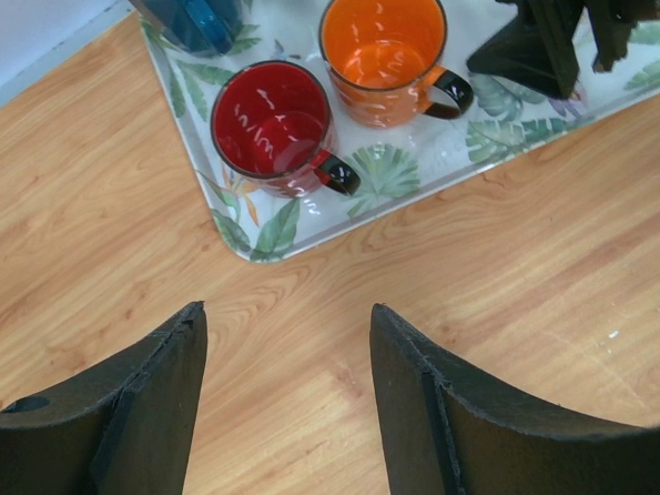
If someone wants the gripper to touch the orange mug, which way, right or left, should they move it in the camera's view? -> Right
If you stood in front of the camera, facing it, which way, right or left, would you turn your head to look straight at the handle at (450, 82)? -> Left
